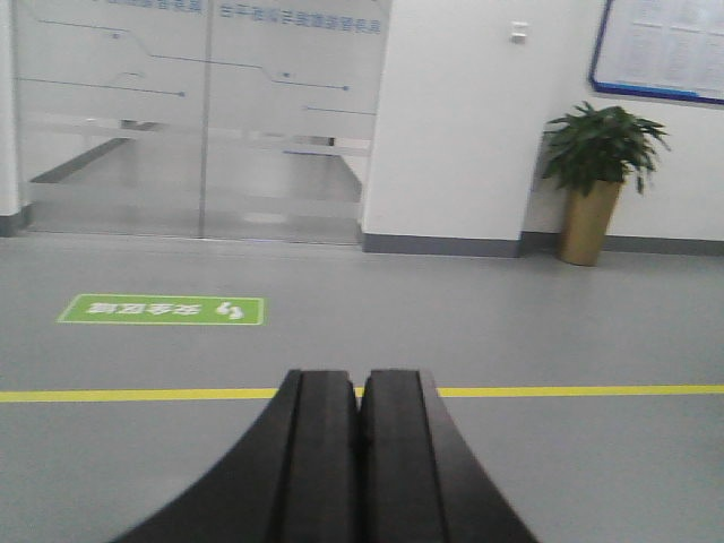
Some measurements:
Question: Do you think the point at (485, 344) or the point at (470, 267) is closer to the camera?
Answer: point at (485, 344)

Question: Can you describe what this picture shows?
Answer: Dark gripper fingers point out over a grey floor with a yellow line and a green floor sign, with glass panels, white walls and a potted plant in the background.

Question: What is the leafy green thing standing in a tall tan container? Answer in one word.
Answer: Plant

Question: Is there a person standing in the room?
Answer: No, there is nobody in view.

